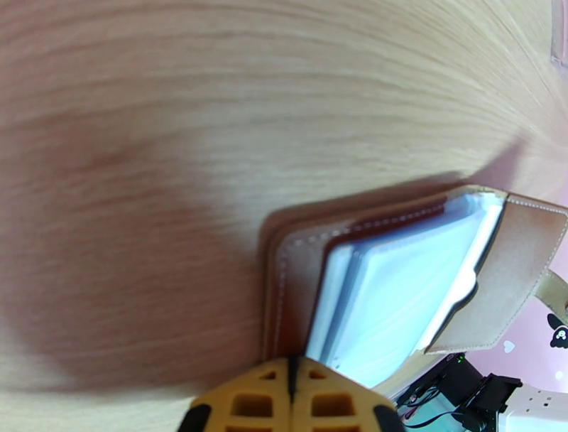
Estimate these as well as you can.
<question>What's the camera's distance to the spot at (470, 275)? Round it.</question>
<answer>The depth is 11 centimeters.</answer>
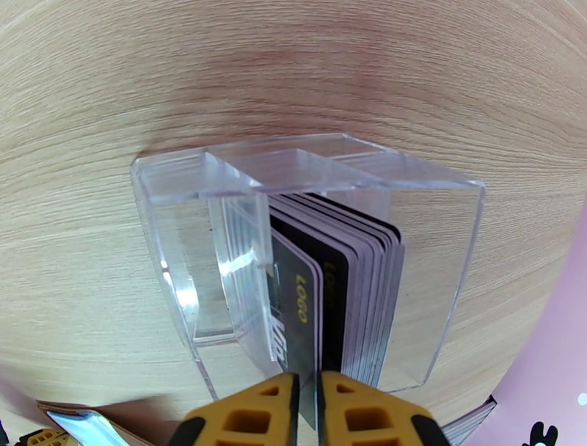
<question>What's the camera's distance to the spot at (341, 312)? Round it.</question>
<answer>The depth is 8 centimeters.</answer>
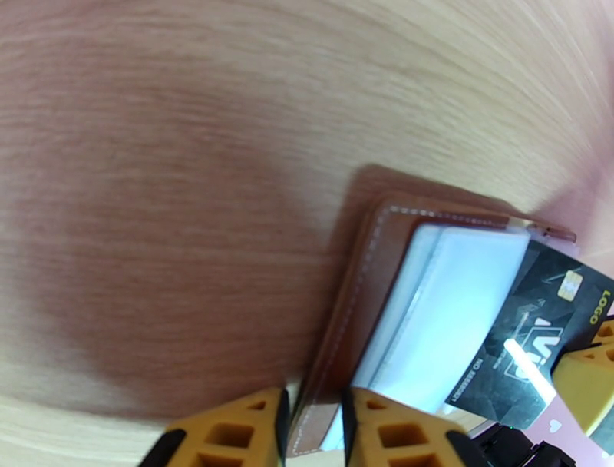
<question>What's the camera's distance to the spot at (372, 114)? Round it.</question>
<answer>The depth is 6 centimeters.</answer>
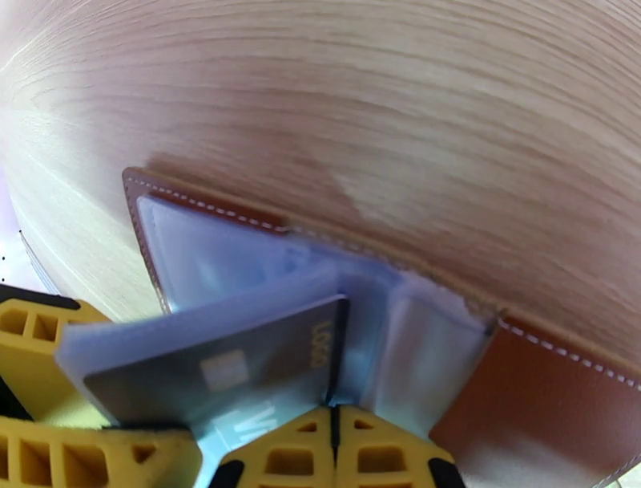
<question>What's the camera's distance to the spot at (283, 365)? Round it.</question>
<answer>The depth is 7 centimeters.</answer>
